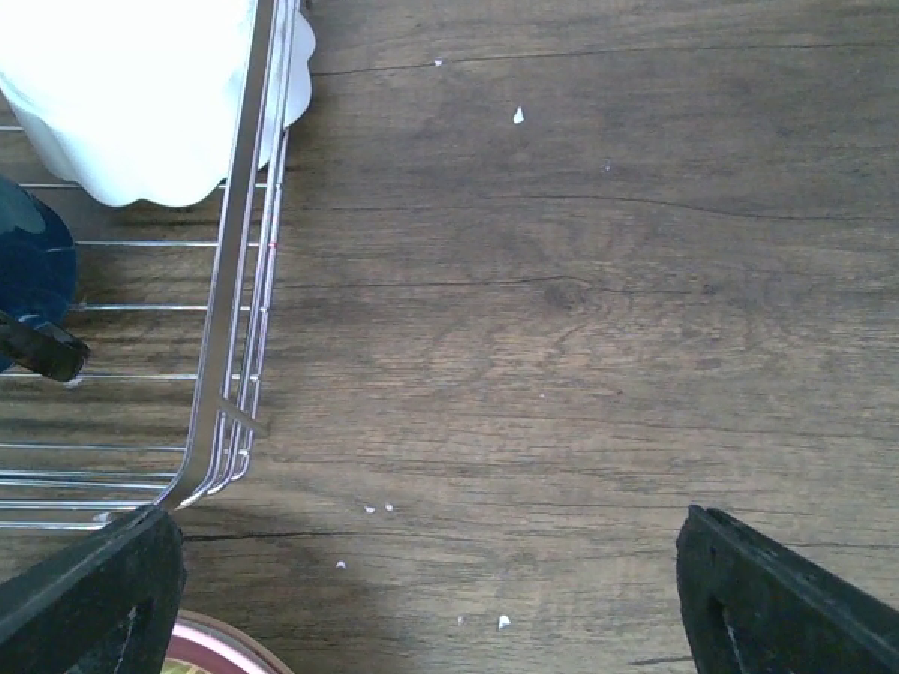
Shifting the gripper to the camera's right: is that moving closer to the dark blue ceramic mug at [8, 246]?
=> no
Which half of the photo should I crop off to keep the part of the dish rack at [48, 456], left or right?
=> right
